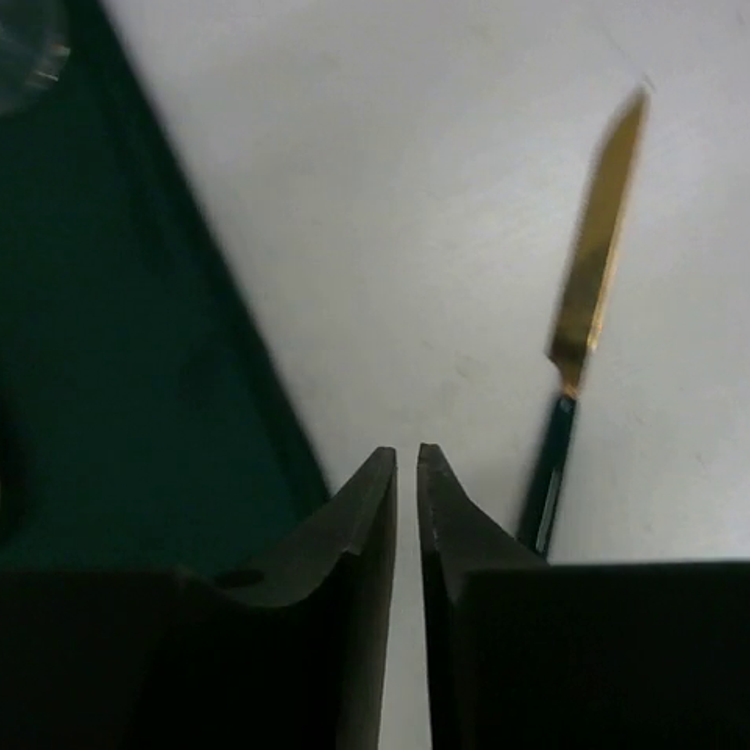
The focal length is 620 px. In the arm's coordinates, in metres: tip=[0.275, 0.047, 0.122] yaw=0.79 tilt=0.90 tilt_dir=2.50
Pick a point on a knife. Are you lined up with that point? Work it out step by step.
Knife: pixel (588, 282)
Where the gripper would land if lowered vertically: (460, 431)
Offset right in the picture ~ 0.049 m
Offset up in the picture ~ 0.056 m
Picture right, in the arm's axes = (cos(yaw), sin(yaw)) = (cos(0.79), sin(0.79)) = (0.704, 0.710)
Picture up, in the arm's axes = (-sin(yaw), cos(yaw)) = (-0.710, 0.704)
Move = offset right * picture right + offset up * picture up = 0.049 * (0.704, 0.710) + 0.056 * (-0.710, 0.704) = (-0.005, 0.074) m
New position = tip + move = (0.275, 0.047) + (-0.005, 0.074) = (0.270, 0.121) m
Length of the move = sqrt((-0.005)**2 + 0.074**2) = 0.074 m
Lined up (within 0.02 m)? 0.074 >= 0.02, so no
